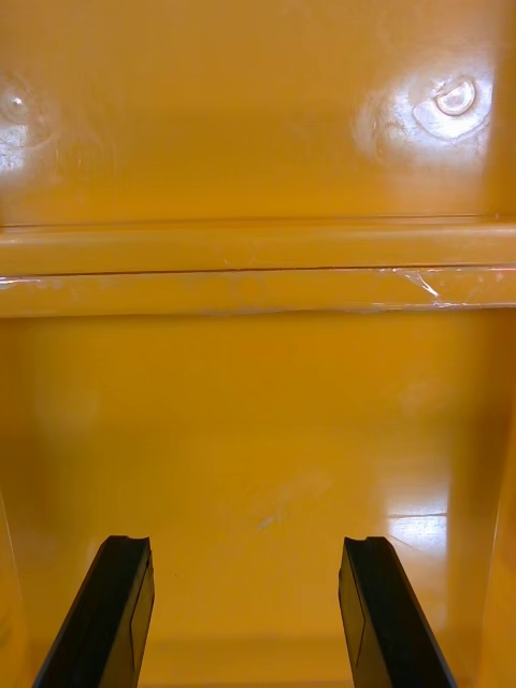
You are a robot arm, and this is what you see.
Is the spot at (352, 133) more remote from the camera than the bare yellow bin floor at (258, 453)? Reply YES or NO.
NO
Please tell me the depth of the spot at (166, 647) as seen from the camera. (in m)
About 0.279 m
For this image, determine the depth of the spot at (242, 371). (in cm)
About 23.3 cm
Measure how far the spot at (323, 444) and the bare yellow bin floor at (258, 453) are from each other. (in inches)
About 1.5 in
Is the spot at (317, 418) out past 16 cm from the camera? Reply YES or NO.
YES
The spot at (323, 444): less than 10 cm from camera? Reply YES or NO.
NO
